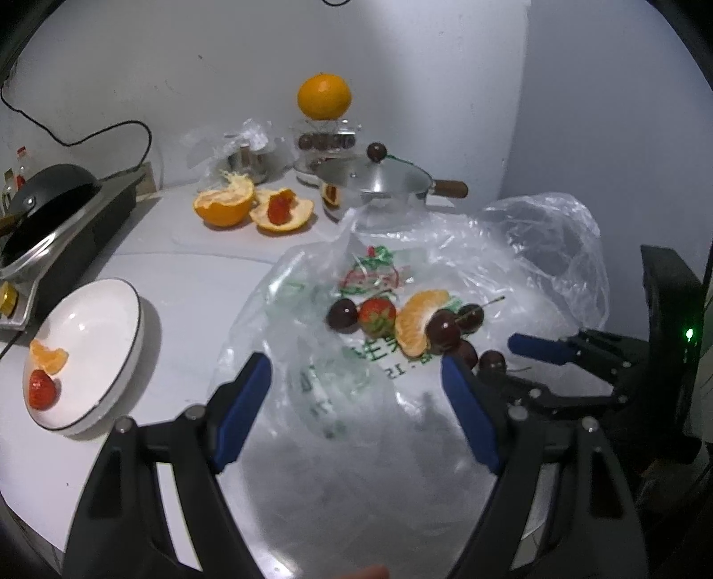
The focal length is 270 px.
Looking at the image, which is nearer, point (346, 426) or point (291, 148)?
point (346, 426)

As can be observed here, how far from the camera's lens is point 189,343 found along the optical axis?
8.21 inches

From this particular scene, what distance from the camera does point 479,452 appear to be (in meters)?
0.069

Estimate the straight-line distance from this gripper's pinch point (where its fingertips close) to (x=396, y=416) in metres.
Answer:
0.080

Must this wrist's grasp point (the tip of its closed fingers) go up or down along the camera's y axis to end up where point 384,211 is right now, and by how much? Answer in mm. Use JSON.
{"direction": "up", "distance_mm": 106}

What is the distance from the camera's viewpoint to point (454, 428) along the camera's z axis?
0.170 metres

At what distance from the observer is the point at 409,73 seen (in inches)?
18.77

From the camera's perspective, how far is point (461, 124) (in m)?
0.584

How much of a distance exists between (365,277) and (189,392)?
18.1 centimetres

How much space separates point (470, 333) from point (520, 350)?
56 millimetres

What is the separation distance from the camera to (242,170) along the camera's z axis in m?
0.444

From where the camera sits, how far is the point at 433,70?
477mm

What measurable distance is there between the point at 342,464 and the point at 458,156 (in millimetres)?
748

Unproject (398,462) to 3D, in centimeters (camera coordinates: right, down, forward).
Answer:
(2.9, 11.5, 15.2)

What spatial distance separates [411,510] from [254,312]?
0.172m

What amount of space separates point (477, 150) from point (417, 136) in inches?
7.74

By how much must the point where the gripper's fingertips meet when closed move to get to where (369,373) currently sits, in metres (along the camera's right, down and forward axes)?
(0.012, 0.031, 0.072)

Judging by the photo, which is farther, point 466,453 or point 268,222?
point 268,222

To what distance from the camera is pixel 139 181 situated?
36.2cm

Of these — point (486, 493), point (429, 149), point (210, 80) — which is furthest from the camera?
point (429, 149)

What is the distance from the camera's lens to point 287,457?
5.86 inches

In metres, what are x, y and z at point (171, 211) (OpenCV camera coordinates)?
(-0.336, -0.141, 0.407)

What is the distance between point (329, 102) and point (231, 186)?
210mm

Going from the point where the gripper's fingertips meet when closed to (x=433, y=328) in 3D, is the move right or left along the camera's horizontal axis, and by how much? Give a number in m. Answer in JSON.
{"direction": "right", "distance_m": 0.060}

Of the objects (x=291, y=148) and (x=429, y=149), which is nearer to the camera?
(x=291, y=148)

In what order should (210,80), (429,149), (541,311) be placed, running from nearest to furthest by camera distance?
(541,311) < (210,80) < (429,149)

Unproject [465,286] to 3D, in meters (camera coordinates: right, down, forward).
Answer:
(0.114, -0.002, 0.266)
